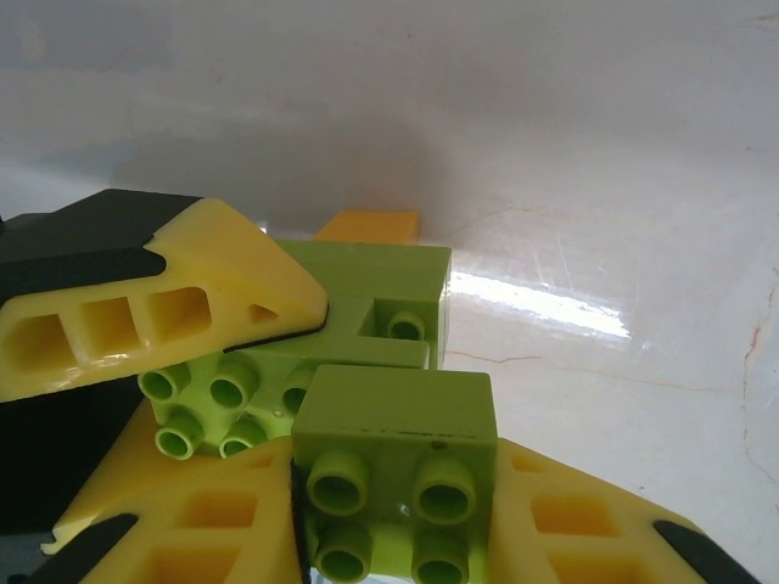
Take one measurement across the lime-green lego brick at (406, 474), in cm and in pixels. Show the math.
Physical size ≈ 3.0 cm
Edge pixels: (298, 472), (493, 477)
Apparent size = sqrt((493 - 298)^2 + (477 - 472)^2) = 195 px
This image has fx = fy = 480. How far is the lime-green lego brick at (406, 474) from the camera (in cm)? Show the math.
Depth = focal length * physical size / apparent size = 480 * 3.0 / 195 = 7.4 cm
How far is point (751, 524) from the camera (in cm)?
21.4
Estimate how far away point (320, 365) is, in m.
0.087
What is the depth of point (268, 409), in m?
0.100
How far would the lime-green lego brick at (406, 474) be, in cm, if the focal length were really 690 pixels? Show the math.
Depth = focal length * physical size / apparent size = 690 * 3.0 / 195 = 10.6 cm
